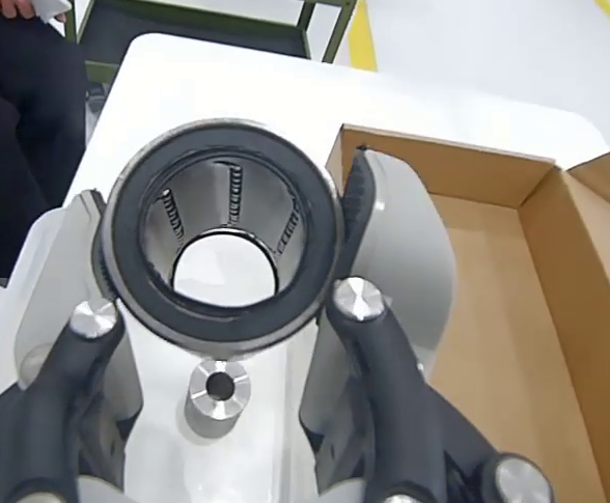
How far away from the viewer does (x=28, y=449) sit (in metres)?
0.066

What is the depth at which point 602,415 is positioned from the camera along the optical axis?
1.292 feet

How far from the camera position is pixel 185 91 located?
518 mm

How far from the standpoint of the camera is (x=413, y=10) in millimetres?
1960

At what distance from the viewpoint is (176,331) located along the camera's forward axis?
0.099 meters

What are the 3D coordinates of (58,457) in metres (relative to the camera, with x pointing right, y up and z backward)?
(-0.033, -0.028, -0.066)

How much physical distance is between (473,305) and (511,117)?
0.290m

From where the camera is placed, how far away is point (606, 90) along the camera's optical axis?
6.352 feet

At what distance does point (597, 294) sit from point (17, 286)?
0.419 m

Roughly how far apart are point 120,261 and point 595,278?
41.8 centimetres

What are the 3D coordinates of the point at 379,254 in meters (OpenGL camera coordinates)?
(0.014, 0.000, -0.103)

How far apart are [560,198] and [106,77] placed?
3.540ft

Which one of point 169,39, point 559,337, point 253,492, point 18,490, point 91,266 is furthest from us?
point 169,39

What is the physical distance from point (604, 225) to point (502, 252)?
88mm

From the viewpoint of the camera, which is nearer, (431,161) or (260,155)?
(260,155)

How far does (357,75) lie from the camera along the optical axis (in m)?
0.596

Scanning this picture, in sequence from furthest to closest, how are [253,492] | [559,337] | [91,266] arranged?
[559,337] → [253,492] → [91,266]

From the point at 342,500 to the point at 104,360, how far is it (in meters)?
0.043

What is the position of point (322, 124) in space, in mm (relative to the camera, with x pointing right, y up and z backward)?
(17, 137, -533)

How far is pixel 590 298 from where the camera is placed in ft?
1.380

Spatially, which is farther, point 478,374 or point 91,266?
point 478,374

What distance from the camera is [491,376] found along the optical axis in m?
0.411

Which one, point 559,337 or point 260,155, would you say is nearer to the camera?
point 260,155
